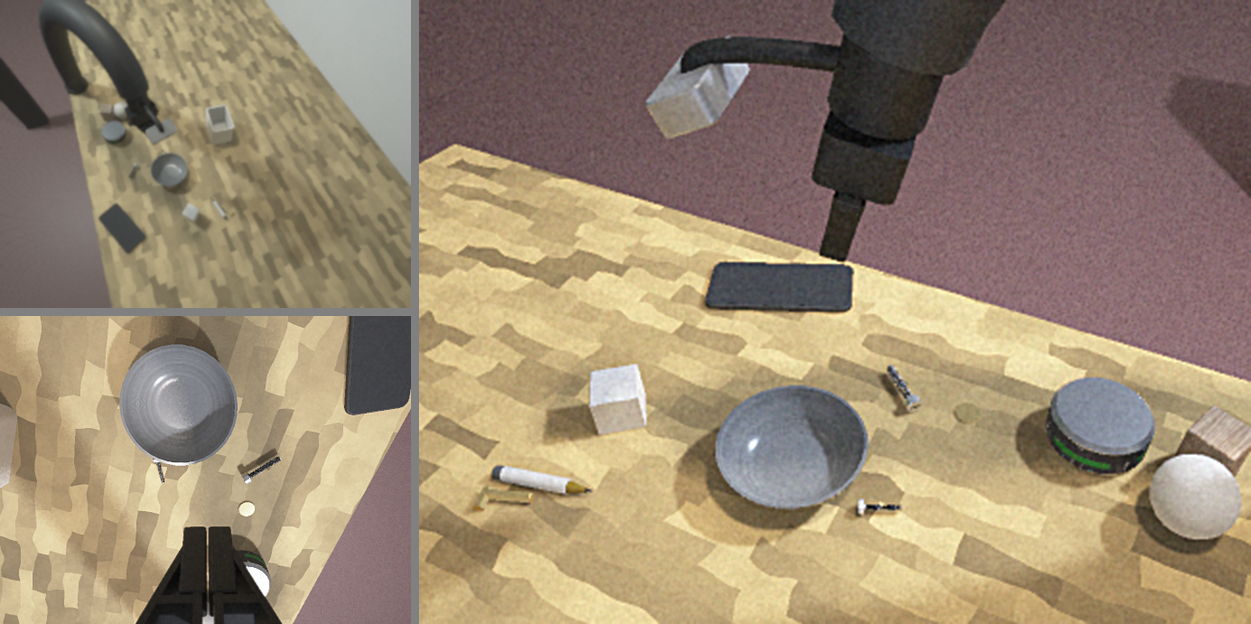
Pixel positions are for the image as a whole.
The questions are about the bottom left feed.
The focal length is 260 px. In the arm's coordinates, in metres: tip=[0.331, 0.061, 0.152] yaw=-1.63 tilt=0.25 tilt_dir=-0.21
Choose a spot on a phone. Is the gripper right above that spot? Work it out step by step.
Phone: pixel (380, 356)
Going straight down, the gripper lands at: (199, 435)
Gap right in the image: about 0.202 m
Gap up in the image: about 0.085 m
Image right, in the arm's axes = (cos(yaw), sin(yaw)) = (cos(-1.63), sin(-1.63)) = (-0.059, -0.998)
Image up, in the arm's axes = (-sin(yaw), cos(yaw)) = (0.998, -0.059)
Move = gap right * image right + gap up * image up = 0.202 * (-0.059, -0.998) + 0.085 * (0.998, -0.059) = (0.073, -0.207) m
Goal = tip + move = (0.331, 0.061) + (0.073, -0.207) = (0.404, -0.146) m
Distance to move = sqrt(0.073^2 + (-0.207)^2) = 0.219 m
Lined up (within 0.02 m)? 0.219 >= 0.02, so no
